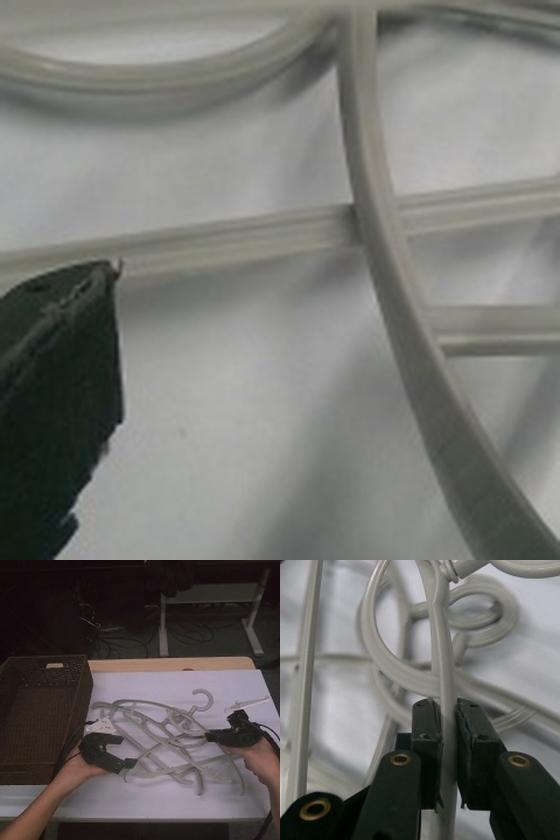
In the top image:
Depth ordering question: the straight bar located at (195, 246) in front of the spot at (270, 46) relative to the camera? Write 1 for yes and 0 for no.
1
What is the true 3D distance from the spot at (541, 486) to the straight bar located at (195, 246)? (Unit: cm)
Around 9.6 cm, point to point.
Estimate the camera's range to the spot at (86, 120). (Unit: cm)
20.0 cm or so.
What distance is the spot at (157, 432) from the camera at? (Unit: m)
Roughly 0.162 m from the viewpoint.
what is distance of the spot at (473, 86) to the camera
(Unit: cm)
It's roughly 22.0 cm from the lens.
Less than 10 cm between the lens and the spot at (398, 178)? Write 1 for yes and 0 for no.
0
